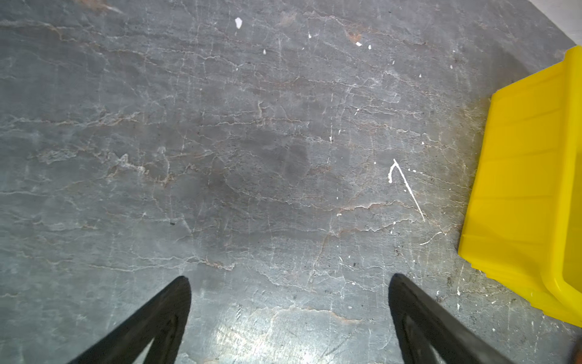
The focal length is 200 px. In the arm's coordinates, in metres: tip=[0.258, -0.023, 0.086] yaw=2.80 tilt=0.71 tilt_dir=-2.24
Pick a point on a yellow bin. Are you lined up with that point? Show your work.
Yellow bin: at (522, 229)
Spot straight below the gripper: (263, 261)
Offset right in the image ≈ 0.224 m
Offset up in the image ≈ 0.021 m
Image right, in the arm's axes = (cos(yaw), sin(yaw)) = (cos(2.80), sin(2.80)) = (-0.942, 0.335)
Image up, in the arm's axes = (-sin(yaw), cos(yaw)) = (-0.335, -0.942)
Move = offset right · image right + offset up · image up = 0.224 · (-0.942, 0.335) + 0.021 · (-0.335, -0.942) = (-0.218, 0.055) m
Goal = tip + move = (0.258, -0.023) + (-0.218, 0.055) = (0.040, 0.032) m
Distance to move = √((-0.218)² + 0.055²) = 0.225 m
Lined up (within 0.02 m)? 0.225 ≥ 0.02, so no
